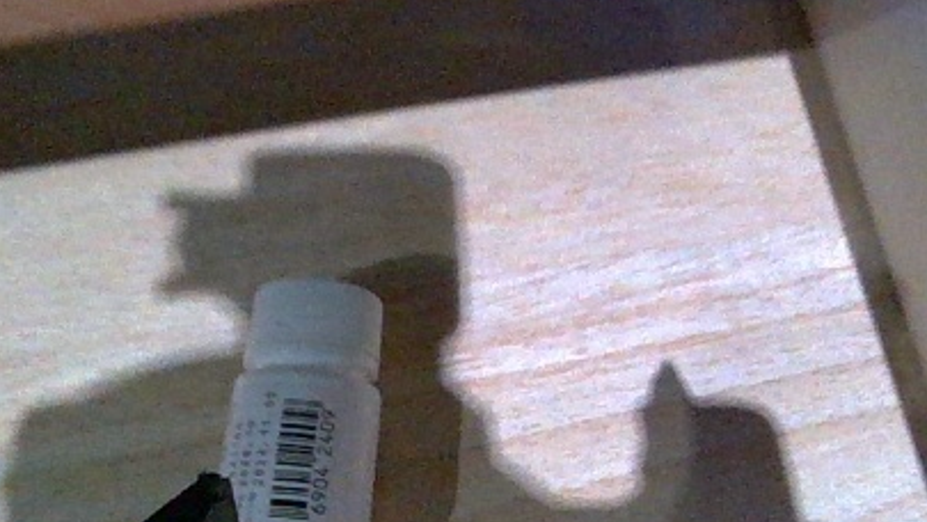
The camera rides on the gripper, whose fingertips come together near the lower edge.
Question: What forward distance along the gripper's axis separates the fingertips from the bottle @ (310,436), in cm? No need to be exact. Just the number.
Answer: 6

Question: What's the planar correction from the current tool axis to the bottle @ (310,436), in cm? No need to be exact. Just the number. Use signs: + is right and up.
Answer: [-5, -4]

